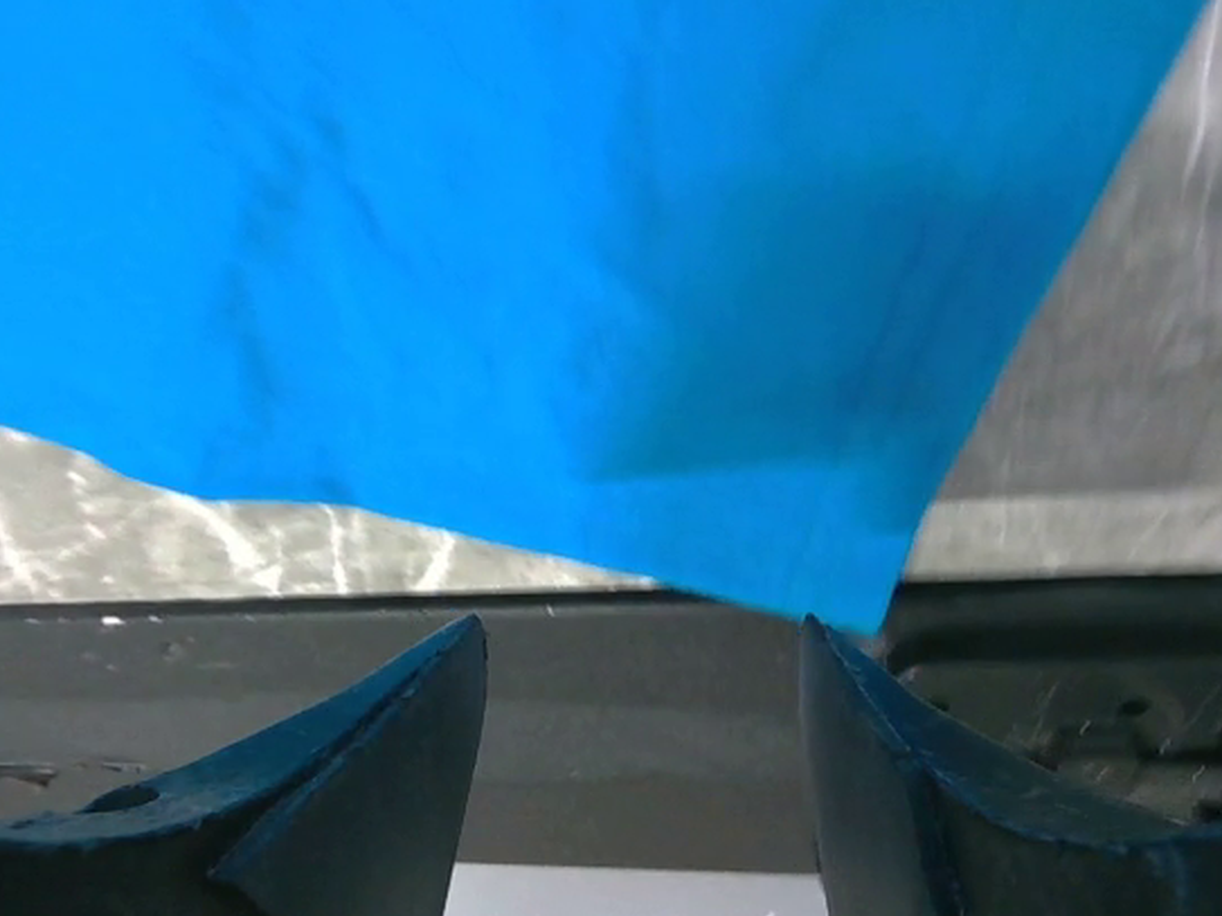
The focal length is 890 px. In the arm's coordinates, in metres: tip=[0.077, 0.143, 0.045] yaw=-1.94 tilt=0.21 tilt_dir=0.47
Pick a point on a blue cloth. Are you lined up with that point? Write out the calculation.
Blue cloth: at (649, 286)
Going straight down, the gripper lands at: (672, 507)
Error right in the image ≈ -0.004 m
Error up in the image ≈ 0.047 m
Image right, in the arm's axes = (cos(yaw), sin(yaw)) = (cos(-1.94), sin(-1.94)) = (-0.361, -0.933)
Image up, in the arm's axes = (-sin(yaw), cos(yaw)) = (0.933, -0.361)
Move = error right · image right + error up · image up = -0.004 · (-0.361, -0.933) + 0.047 · (0.933, -0.361) = (0.045, -0.013) m
New position = tip + move = (0.077, 0.143) + (0.045, -0.013) = (0.122, 0.130) m
Length of the move = √(0.045² + (-0.013)²) = 0.047 m
Lined up (within 0.02 m)? 0.047 ≥ 0.02, so no
